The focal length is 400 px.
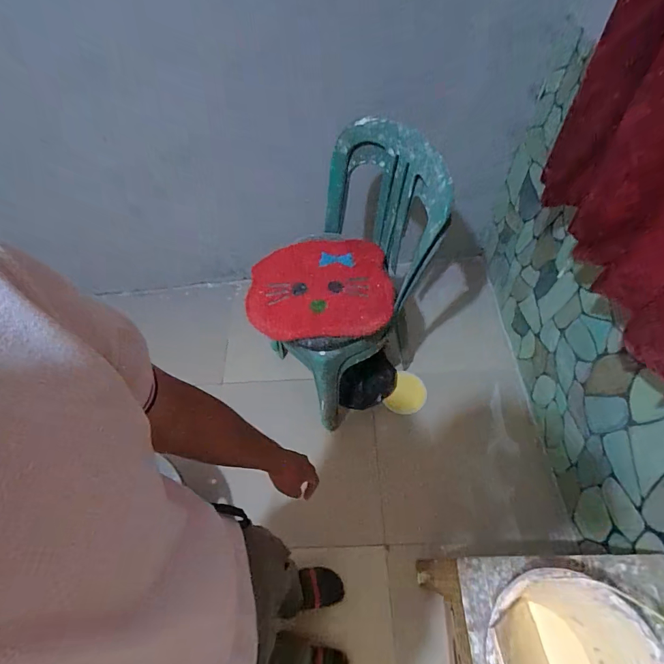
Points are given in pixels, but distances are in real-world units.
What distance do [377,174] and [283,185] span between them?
27.8 cm

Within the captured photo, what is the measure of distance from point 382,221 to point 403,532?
1044mm

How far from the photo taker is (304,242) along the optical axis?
1.244m

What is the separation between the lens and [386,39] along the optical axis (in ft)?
2.164

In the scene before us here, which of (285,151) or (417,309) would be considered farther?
(417,309)

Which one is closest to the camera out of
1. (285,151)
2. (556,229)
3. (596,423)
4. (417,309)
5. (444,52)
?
(444,52)

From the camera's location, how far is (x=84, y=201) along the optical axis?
1.336 metres

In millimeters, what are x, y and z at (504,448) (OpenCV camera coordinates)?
(657, 445, 1506)

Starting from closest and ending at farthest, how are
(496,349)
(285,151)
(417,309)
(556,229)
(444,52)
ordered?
(444,52)
(285,151)
(556,229)
(496,349)
(417,309)

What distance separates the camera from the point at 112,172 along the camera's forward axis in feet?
4.160

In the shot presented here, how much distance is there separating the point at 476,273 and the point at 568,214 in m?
0.598

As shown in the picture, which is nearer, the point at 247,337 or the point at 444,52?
the point at 444,52

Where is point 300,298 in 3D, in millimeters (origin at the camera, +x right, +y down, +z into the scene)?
(-87, -95, 1116)

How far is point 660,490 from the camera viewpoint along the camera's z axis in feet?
2.973

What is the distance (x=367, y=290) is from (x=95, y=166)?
92.7 cm

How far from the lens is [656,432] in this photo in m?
0.921

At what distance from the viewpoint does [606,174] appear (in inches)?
35.19

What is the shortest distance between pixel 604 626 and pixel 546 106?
4.777ft

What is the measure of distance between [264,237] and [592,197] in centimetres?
103.4

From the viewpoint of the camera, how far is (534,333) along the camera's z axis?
1.516 m

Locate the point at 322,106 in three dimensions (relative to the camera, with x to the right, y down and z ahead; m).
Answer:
(-0.022, -0.495, 0.871)

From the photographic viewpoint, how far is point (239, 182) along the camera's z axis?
4.035 ft

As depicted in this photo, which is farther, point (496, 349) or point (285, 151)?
point (496, 349)
